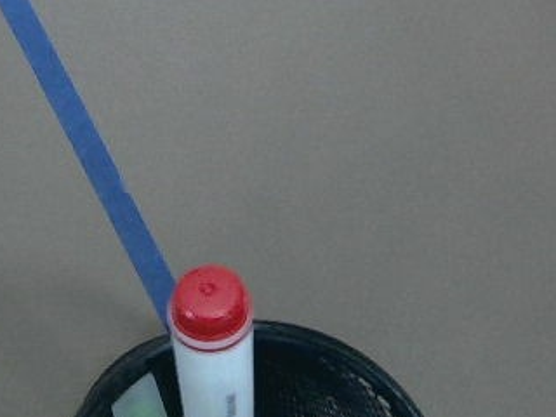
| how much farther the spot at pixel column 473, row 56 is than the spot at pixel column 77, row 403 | 5.1 cm |
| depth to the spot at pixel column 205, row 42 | 28.2 cm |
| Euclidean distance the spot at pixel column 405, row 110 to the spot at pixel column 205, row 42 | 7.7 cm |
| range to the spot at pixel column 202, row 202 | 27.4 cm |
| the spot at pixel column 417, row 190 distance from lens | 29.3 cm |
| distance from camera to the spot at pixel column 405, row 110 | 29.6 cm |
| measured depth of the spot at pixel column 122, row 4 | 27.7 cm |
